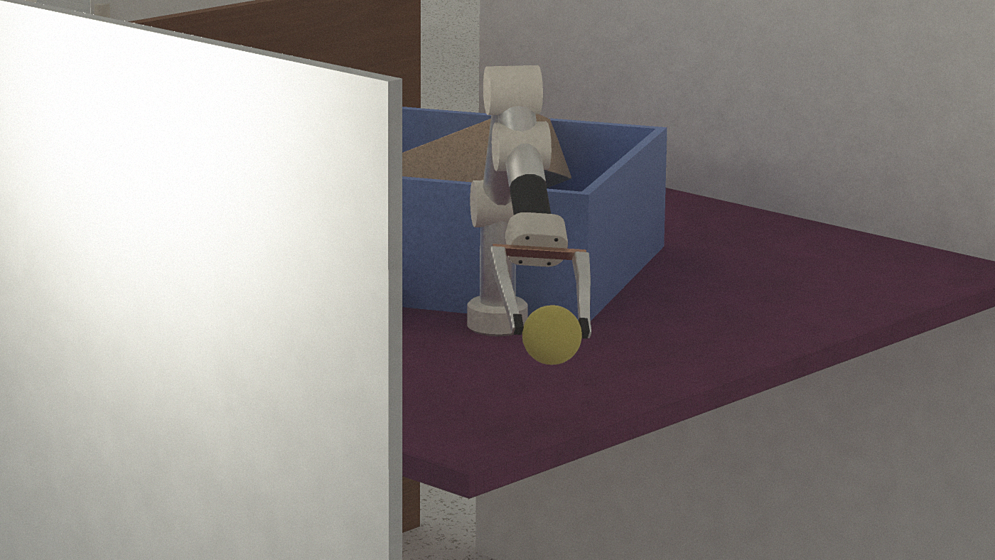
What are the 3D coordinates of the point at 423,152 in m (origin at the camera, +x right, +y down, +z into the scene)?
(-0.098, -0.170, 3.698)

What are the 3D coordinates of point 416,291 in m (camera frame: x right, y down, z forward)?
(-0.104, 0.014, 3.573)

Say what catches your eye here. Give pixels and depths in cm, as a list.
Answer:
- ball [551, 335]: 308.2 cm

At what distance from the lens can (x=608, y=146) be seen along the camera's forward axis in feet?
12.643

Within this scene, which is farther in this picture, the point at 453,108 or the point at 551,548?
the point at 453,108

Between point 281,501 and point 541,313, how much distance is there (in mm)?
360

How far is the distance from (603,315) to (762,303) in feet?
0.711

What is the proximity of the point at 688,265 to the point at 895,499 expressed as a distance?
0.518 metres

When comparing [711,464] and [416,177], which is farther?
[711,464]

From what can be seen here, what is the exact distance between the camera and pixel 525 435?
122.33 inches

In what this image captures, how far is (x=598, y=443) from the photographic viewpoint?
3.140 metres

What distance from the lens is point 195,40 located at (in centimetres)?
295.6

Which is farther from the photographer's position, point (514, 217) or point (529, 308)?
point (529, 308)

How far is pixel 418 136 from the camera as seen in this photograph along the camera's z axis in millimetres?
3935

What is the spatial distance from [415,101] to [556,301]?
43.25 inches

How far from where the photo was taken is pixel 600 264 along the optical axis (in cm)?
355.6

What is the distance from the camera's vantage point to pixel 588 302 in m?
3.155

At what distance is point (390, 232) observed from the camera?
280.7 centimetres
